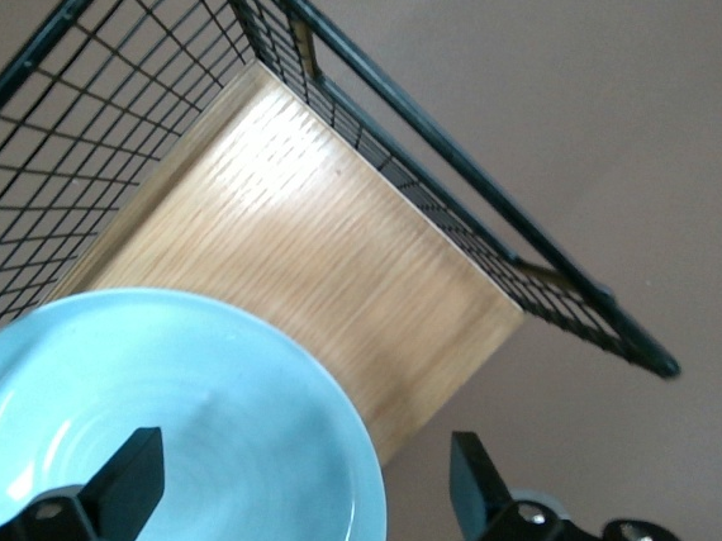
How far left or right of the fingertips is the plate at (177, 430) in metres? left by 0.056
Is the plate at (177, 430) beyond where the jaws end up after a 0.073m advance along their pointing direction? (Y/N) N.
